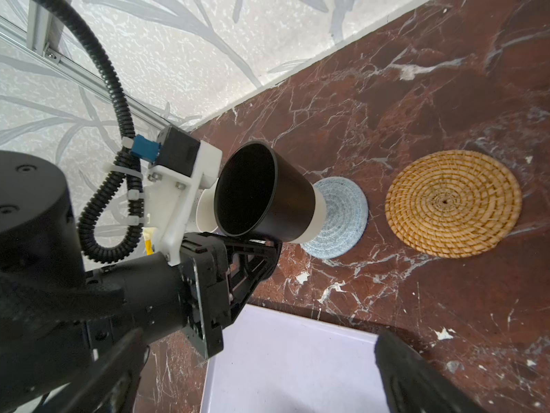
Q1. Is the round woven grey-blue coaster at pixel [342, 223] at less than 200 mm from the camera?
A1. No.

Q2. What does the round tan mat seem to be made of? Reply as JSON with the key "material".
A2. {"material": "woven rattan or a similar natural fibre"}

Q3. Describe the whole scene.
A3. A black robot arm with a ribbed cable holds or reaches around a black cup-shaped container over a dark reddish-brown, marble-patterned surface. Two round woven mats, one grey-blue and one tan, lie on the surface, and part of a white tray-like object shows at the bottom. Behind is a pale wall with a grey leaf-like pattern.

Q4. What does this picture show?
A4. It shows a robot arm with a gripper at a black cup-shaped container, above a marble-patterned surface with two round woven mats.

